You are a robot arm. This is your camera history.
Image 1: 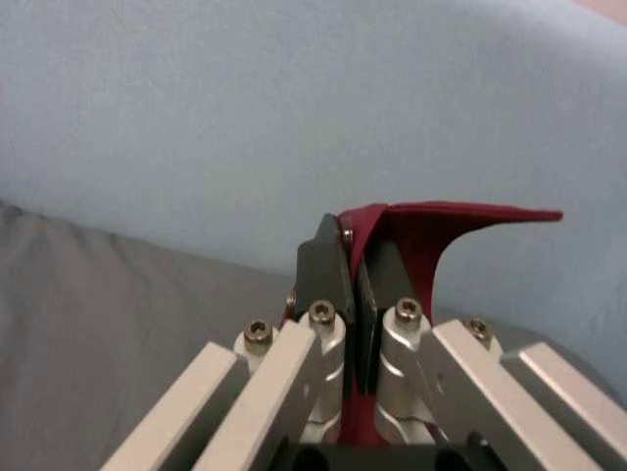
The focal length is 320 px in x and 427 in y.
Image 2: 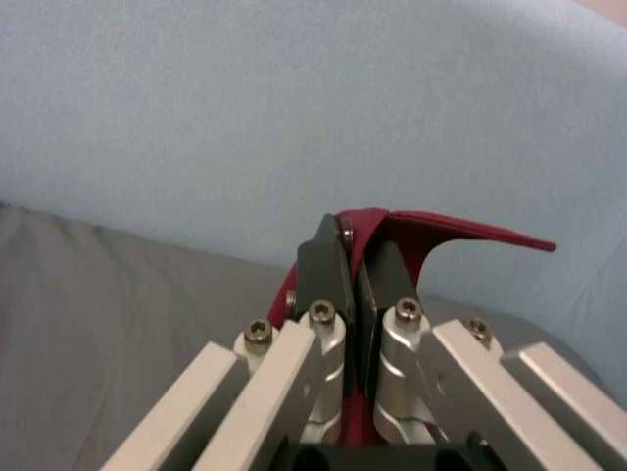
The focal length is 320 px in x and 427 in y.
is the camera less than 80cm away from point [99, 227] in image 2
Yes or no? Yes
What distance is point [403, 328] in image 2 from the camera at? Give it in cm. 9.0cm
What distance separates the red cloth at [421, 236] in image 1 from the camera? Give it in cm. 14.1cm
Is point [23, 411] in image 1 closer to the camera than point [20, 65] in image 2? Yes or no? Yes
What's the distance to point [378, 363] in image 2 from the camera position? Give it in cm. 10.0cm
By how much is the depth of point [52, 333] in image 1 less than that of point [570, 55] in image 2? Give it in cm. 11.9cm
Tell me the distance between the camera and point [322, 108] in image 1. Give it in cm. 42.2cm
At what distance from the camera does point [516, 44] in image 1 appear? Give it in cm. 39.8cm
